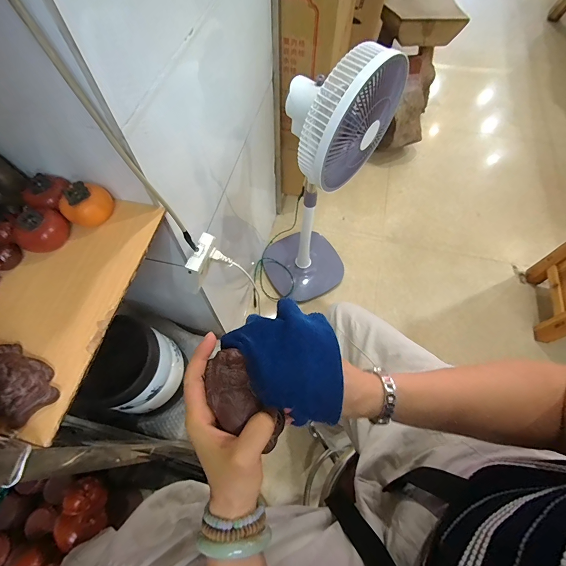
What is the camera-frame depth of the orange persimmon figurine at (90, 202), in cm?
42.4
